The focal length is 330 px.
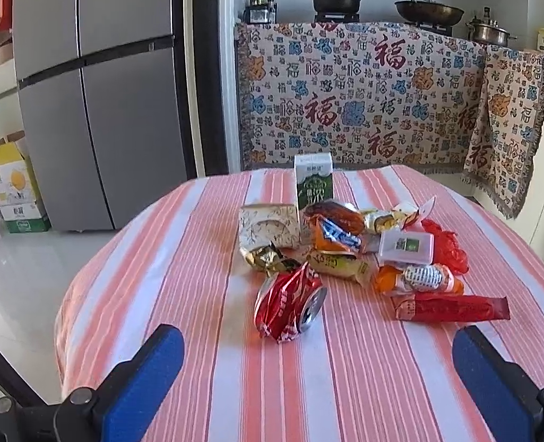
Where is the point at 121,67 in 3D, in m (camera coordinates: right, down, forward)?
(-0.550, -0.539, 0.983)

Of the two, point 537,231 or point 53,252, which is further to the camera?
point 53,252

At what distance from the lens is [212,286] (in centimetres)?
37.0

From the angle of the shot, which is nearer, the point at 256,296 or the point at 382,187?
the point at 256,296

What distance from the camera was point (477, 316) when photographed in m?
0.264

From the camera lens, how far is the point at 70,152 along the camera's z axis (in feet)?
3.768

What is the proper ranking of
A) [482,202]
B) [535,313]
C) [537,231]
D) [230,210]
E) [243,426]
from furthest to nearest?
[482,202], [537,231], [230,210], [535,313], [243,426]

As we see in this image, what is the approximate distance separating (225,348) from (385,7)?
1706mm

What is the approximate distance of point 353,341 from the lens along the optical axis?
0.289 metres

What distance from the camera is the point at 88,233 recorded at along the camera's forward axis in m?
1.384

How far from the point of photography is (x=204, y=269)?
15.67 inches

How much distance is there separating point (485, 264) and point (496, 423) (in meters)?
0.377

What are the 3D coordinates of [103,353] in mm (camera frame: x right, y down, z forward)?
(-174, 130, 279)

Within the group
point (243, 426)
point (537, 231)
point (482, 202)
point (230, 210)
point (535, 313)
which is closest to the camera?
point (243, 426)

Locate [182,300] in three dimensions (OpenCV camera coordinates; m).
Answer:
(-0.102, 0.088, 0.350)

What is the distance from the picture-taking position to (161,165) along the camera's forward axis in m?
1.167

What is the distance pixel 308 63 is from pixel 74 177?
1.047 metres

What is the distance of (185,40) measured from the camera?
3.063ft

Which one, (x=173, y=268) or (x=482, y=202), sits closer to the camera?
(x=173, y=268)

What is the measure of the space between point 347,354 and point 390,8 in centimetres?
168.9

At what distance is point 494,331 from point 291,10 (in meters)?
1.602

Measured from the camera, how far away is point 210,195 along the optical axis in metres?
0.564

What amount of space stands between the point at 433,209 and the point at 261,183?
1.006 feet
